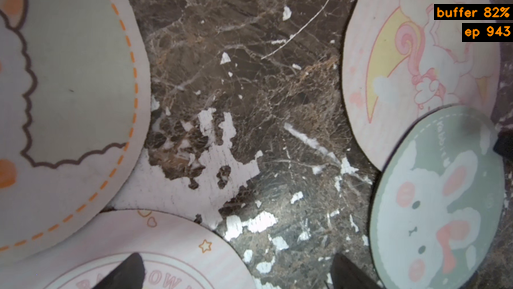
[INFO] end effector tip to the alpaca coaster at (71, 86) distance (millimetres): 122
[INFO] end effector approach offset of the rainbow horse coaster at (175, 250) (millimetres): 22
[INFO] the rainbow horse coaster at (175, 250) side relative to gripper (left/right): left
